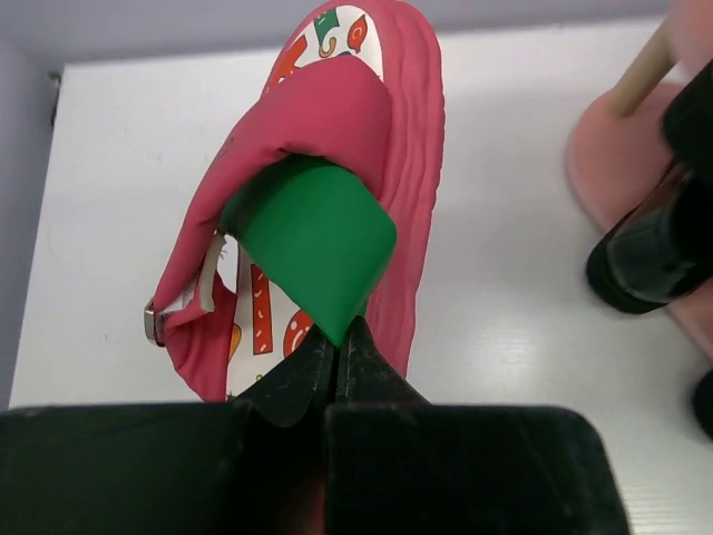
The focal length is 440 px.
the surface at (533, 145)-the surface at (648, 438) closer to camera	The surface at (648, 438).
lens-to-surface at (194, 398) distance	0.410 meters.
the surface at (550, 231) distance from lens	0.434 meters.
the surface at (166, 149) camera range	0.487 meters.
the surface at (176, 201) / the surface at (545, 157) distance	0.395 meters.
